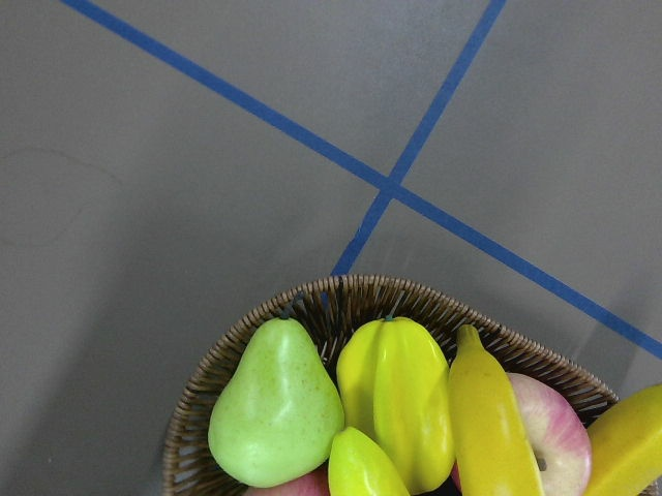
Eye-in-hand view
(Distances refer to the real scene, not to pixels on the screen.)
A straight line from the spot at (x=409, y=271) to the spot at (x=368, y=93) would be 127 mm long.
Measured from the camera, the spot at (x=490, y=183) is 339 mm away.
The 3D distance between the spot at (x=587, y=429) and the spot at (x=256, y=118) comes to 282 mm.
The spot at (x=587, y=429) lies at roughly 275 mm from the camera.
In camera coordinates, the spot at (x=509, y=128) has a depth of 341 mm.
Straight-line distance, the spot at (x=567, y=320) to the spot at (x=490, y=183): 113 mm.
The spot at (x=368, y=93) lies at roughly 332 mm from the camera.
